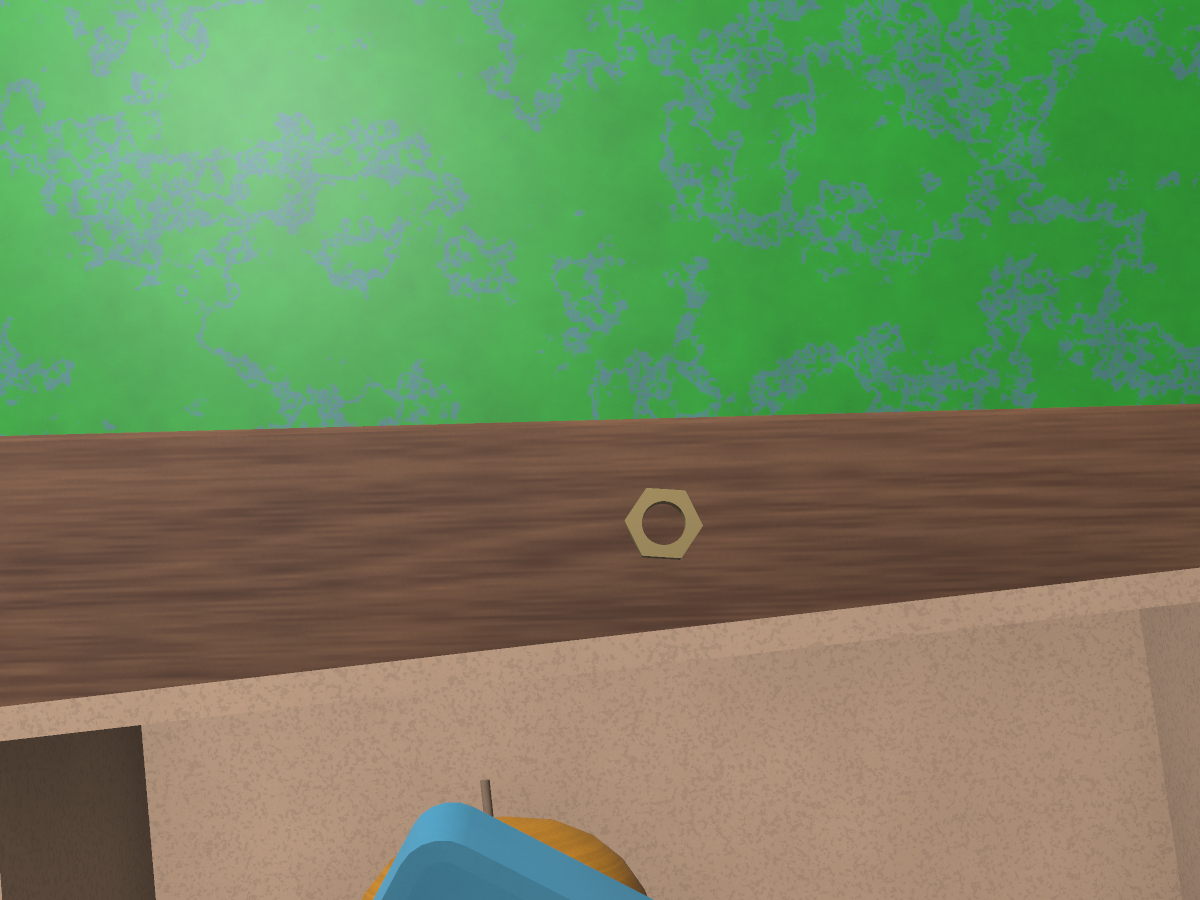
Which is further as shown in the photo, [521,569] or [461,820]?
[521,569]

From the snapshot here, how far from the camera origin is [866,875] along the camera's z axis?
0.474m

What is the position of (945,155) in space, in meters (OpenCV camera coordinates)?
(0.248, -0.211, 1.214)

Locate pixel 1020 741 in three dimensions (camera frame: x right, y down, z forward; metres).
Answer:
(0.119, 0.082, 0.478)

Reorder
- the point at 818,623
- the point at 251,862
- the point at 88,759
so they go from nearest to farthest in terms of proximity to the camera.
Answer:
the point at 818,623, the point at 88,759, the point at 251,862

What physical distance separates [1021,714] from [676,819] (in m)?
0.102

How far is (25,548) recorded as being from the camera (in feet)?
1.602

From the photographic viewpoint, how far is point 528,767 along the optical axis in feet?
1.567

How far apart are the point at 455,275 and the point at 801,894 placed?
791 millimetres

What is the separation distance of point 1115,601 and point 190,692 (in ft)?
0.658

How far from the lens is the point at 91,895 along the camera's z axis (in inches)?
16.49

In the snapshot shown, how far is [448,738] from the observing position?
479mm

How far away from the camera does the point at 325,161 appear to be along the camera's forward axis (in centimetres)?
121.7

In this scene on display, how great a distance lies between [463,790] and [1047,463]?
19.2 cm

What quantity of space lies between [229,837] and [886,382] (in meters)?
0.799

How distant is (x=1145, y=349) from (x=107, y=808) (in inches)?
36.65

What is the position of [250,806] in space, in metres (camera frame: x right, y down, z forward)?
(-0.099, 0.101, 0.477)

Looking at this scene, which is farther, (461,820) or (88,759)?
(88,759)

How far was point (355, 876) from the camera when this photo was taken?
0.475 meters

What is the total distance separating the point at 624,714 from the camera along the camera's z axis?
1.572 ft

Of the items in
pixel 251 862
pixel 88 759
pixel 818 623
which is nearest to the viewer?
pixel 818 623

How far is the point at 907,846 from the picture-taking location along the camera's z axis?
47.5 centimetres
